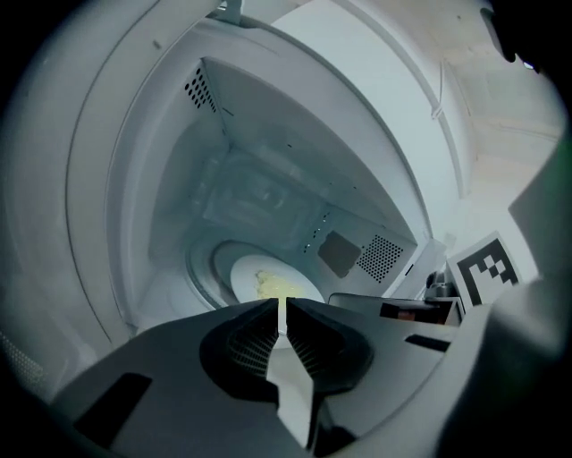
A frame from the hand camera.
round turntable (x, y): column 205, row 267
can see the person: No.
depth margin the surface at column 336, row 276 over the surface at column 251, row 260: 3.8 cm.
